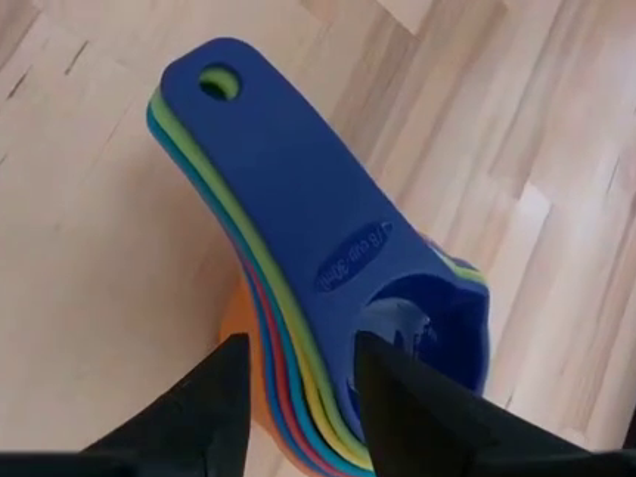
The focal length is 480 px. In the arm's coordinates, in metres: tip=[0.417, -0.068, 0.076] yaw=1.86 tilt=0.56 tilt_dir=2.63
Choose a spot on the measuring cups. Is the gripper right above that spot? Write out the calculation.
Measuring cups: at (309, 253)
Where the gripper would land: (271, 339)
Offset right in the image ≈ 0.007 m
Offset up in the image ≈ 0.023 m
Image right, in the arm's axes = (cos(yaw), sin(yaw)) = (cos(1.86), sin(1.86)) = (-0.285, 0.958)
Image up, in the arm's axes = (-sin(yaw), cos(yaw)) = (-0.958, -0.285)
Move = offset right · image right + offset up · image up = 0.007 · (-0.285, 0.958) + 0.023 · (-0.958, -0.285) = (-0.024, 0.000) m
Target = tip + move = (0.417, -0.068) + (-0.024, 0.000) = (0.393, -0.068) m
Distance to move = √((-0.024)² + 0.000²) = 0.024 m
Lined up (within 0.02 m)? 0.024 ≥ 0.02, so no
